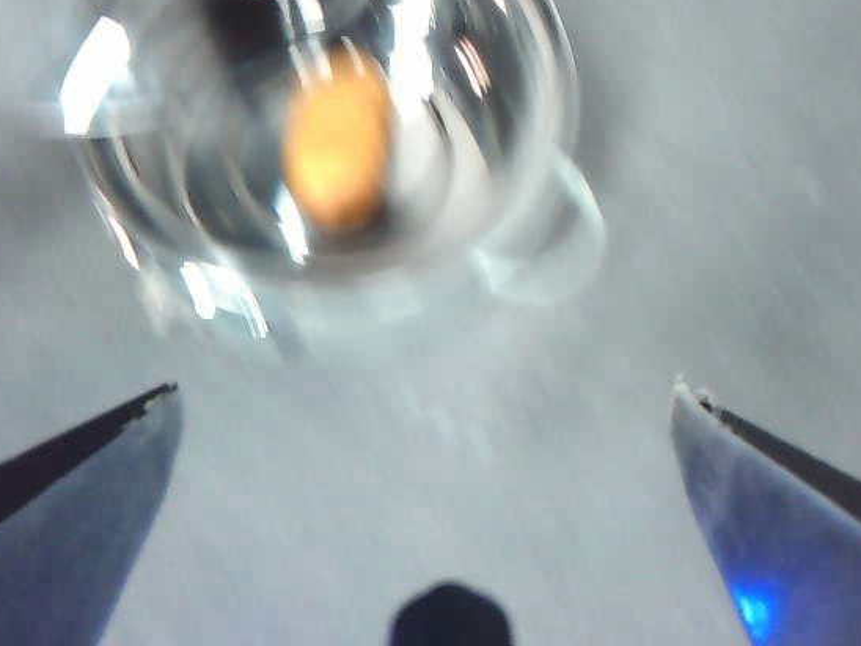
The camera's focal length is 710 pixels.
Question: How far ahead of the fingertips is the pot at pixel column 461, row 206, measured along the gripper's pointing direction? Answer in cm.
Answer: 30 cm.

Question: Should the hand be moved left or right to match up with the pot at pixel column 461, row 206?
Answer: Right.

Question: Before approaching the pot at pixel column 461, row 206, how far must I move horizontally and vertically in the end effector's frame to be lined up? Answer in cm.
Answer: 1 cm right / 5 cm down.

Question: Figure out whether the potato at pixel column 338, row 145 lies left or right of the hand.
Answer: Left.

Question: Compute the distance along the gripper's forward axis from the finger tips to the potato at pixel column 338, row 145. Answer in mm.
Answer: 265 mm.

